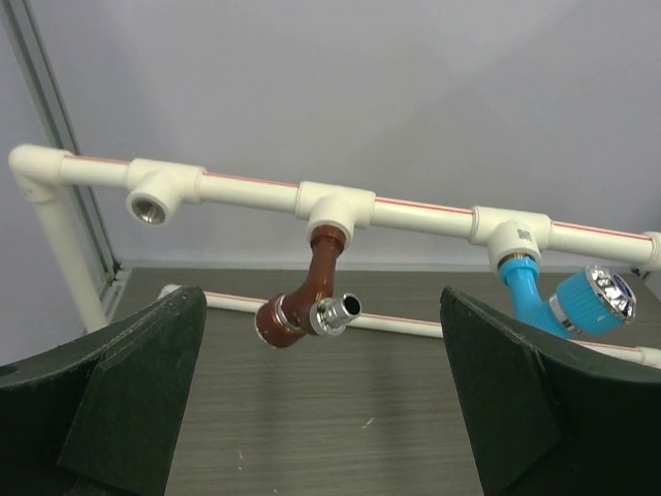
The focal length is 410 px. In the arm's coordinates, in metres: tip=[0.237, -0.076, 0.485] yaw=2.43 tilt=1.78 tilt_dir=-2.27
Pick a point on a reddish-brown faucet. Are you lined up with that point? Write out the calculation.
Reddish-brown faucet: at (296, 314)
Where the gripper would land if lowered vertically: below the picture
Error right in the picture ≈ -0.010 m
Error up in the picture ≈ 0.082 m
Picture right, in the arm's axes = (cos(yaw), sin(yaw)) = (cos(2.43), sin(2.43)) = (-0.757, 0.653)
Picture up, in the arm's axes = (-sin(yaw), cos(yaw)) = (-0.653, -0.757)
Move = error right * picture right + error up * picture up = -0.010 * (-0.757, 0.653) + 0.082 * (-0.653, -0.757) = (-0.046, -0.069) m
Target = tip + move = (0.237, -0.076) + (-0.046, -0.069) = (0.191, -0.145) m
Distance to move = sqrt((-0.046)^2 + (-0.069)^2) = 0.083 m
Lined up (within 0.02 m)? 0.083 >= 0.02, so no
